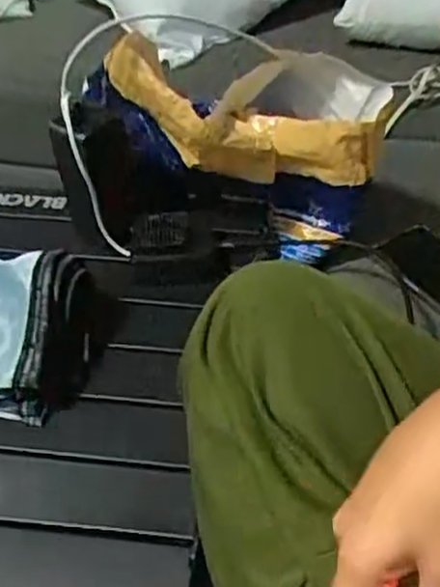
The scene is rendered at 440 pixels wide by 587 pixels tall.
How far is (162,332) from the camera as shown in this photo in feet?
2.05

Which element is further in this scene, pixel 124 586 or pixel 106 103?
pixel 106 103

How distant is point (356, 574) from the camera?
0.32 meters

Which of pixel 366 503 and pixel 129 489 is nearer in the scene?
pixel 366 503

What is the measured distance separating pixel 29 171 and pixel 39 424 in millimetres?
706

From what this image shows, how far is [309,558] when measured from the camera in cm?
37.5

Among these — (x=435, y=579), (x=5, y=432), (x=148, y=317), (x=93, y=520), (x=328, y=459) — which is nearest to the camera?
(x=435, y=579)

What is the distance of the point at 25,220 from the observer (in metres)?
0.77

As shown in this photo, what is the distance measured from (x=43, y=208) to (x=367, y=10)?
591mm

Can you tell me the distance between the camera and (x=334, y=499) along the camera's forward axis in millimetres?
382

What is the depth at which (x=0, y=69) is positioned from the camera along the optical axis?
46.95 inches

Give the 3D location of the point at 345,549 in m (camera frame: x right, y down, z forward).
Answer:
(0.061, 0.125, 0.324)

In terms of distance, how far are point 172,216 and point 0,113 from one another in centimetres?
66.7

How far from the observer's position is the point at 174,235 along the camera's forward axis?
2.235 feet

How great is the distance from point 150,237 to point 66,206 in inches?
5.09

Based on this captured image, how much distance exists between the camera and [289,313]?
1.387 ft

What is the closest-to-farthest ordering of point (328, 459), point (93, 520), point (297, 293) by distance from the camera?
point (328, 459)
point (297, 293)
point (93, 520)

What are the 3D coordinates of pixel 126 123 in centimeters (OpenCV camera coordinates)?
(-9.0, -16.5, 68.7)

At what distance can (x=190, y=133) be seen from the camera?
25.70 inches

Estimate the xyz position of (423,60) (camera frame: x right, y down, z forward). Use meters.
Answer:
(0.319, -0.363, 1.079)

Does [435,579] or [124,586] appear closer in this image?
[435,579]

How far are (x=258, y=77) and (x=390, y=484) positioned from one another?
48.4cm

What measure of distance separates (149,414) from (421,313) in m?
0.28
